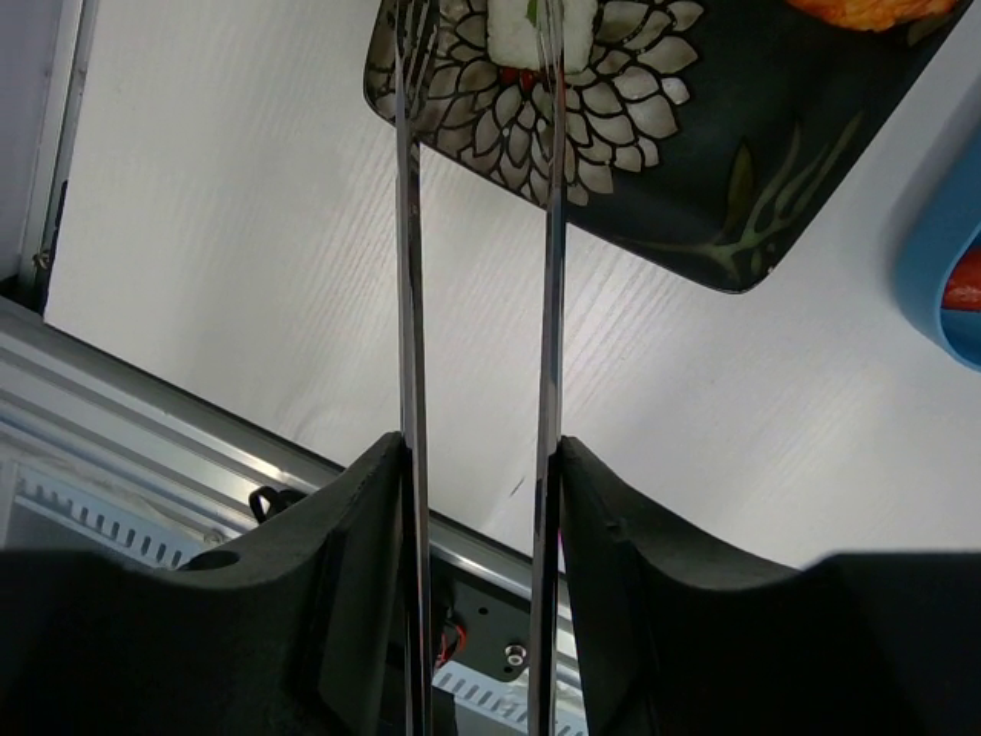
How far forward along the approach axis does the dark patterned plate at x=724, y=115 sit relative to the gripper's fingertips (meters)? Round it. Still 0.16 m.
State the lateral offset of the dark patterned plate at x=724, y=115 with respect to the gripper tips. Give it in meters. Round it. 0.10 m to the right or so.
